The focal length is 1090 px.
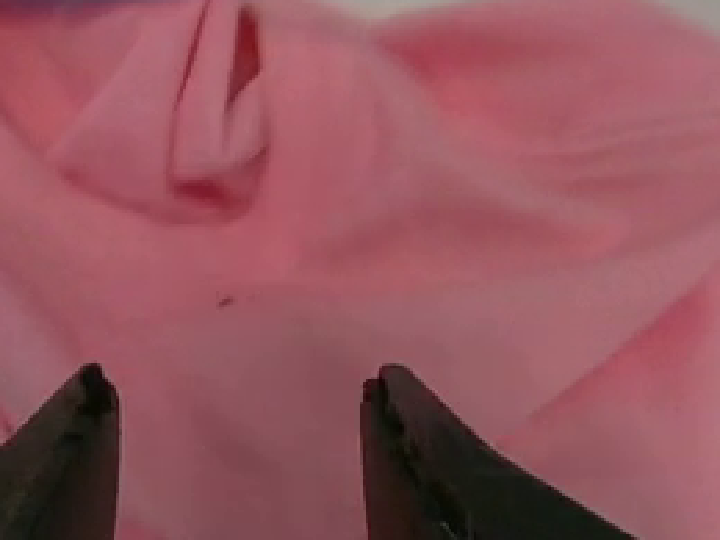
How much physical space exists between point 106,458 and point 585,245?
0.13 meters

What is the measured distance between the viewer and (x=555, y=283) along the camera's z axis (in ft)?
0.74

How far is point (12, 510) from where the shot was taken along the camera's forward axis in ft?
0.30

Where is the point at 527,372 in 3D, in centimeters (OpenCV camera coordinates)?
(3.3, 2.1, 22.7)

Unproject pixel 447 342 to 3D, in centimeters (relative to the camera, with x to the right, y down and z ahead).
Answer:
(1.7, 1.5, 22.7)

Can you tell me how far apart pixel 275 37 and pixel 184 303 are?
6.2 cm

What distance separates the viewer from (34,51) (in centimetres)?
23.3

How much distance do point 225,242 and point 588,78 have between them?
0.295 feet

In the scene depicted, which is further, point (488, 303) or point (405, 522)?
point (488, 303)

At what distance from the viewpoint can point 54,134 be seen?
0.771ft

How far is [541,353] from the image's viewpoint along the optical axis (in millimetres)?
226

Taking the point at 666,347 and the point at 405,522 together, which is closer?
the point at 405,522

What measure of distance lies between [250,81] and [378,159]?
0.03 m

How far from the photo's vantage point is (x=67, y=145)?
0.23 meters

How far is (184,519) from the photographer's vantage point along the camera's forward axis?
22.7cm

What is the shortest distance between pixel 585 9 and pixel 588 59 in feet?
0.04

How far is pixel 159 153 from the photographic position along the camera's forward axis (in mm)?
231

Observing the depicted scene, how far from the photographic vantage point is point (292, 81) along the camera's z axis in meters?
0.24

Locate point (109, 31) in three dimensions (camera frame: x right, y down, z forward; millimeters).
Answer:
(-54, -51, 229)
